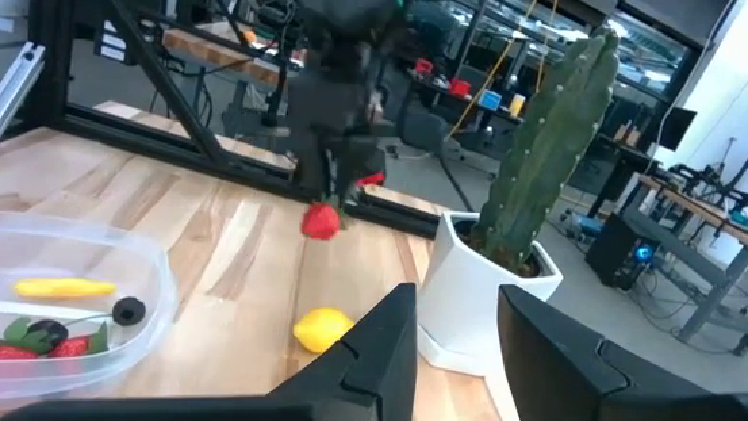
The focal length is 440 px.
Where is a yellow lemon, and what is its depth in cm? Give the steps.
Pixel: (325, 324)
Edge pixels: (302, 345), (340, 310)
Size in the image = √((340 − 302)² + (345 − 310)²) = 52 px
Physical size ≈ 4.7 cm
Distance from the camera = focal length × physical size ÷ size in the image = 440 × 4.7 ÷ 52 = 39.8 cm
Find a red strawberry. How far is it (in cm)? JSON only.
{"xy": [20, 355], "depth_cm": 27.8}
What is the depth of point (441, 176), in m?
4.231
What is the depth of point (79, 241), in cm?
38.3
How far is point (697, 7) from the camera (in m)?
4.630
